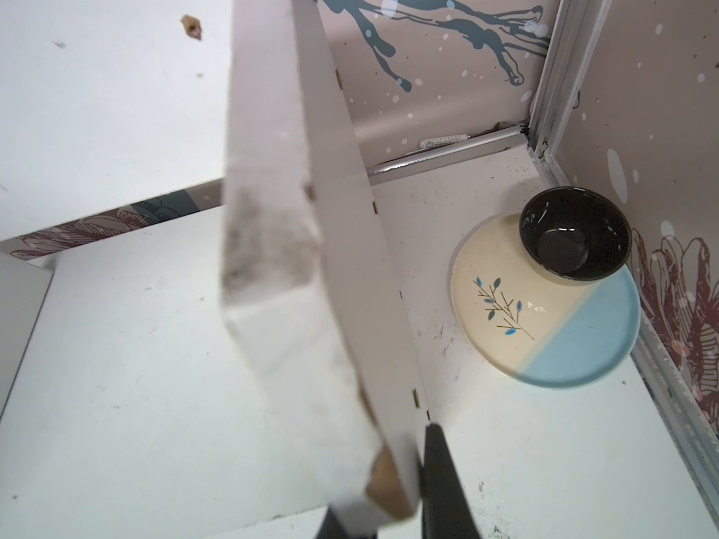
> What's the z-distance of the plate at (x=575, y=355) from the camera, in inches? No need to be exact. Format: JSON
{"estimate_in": 13}
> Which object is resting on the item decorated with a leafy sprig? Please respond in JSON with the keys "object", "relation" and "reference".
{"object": "dark bowl", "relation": "on", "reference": "plate"}
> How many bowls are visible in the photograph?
One bowl
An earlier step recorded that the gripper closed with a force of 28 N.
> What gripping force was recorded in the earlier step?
The recorded gripping force was 28 N.
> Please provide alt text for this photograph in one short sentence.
A gripper holds a white panel above a white surface, with tableware set beside a patterned wall.
